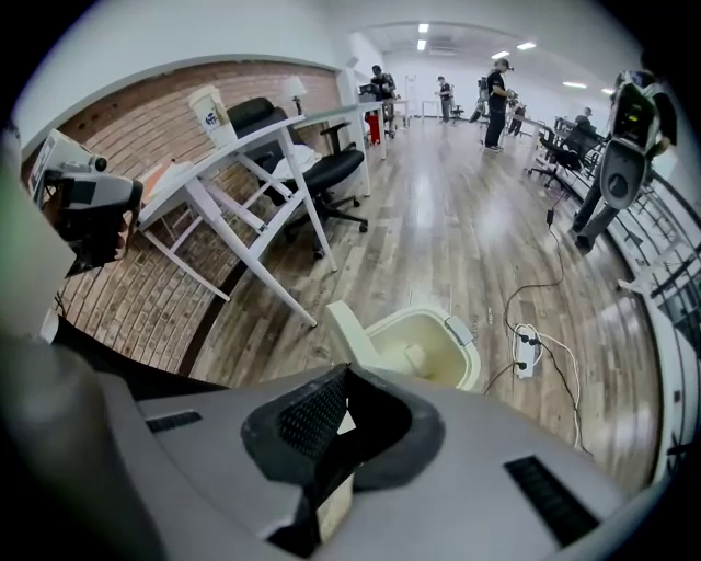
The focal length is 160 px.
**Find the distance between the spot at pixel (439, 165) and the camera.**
158 centimetres

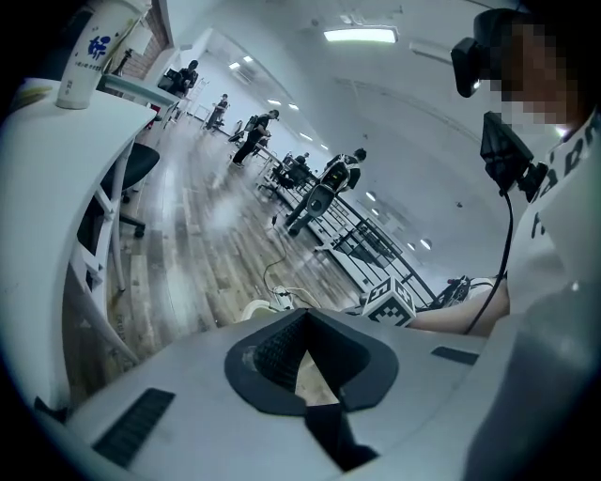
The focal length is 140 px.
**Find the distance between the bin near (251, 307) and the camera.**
47 centimetres

